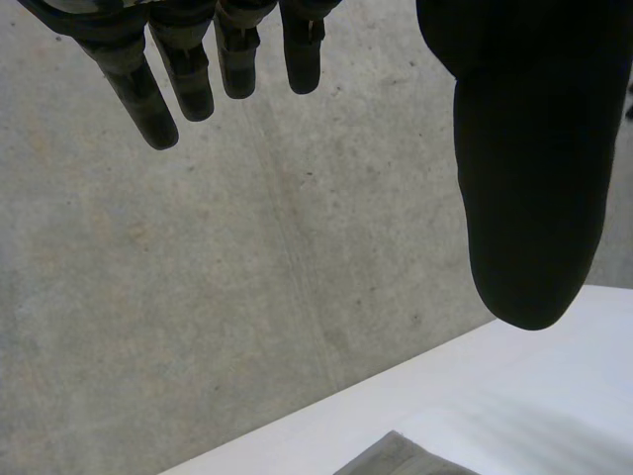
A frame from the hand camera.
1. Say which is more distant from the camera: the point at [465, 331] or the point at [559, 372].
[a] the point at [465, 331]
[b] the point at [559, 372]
[a] the point at [465, 331]
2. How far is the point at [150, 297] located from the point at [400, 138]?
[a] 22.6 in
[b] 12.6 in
[a] 22.6 in
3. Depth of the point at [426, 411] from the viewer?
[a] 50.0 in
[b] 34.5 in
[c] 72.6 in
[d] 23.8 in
[d] 23.8 in
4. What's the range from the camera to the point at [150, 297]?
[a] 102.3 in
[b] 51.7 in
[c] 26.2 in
[c] 26.2 in
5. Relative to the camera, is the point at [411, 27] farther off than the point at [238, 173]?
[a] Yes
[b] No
[a] Yes
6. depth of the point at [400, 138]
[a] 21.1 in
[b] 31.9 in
[b] 31.9 in
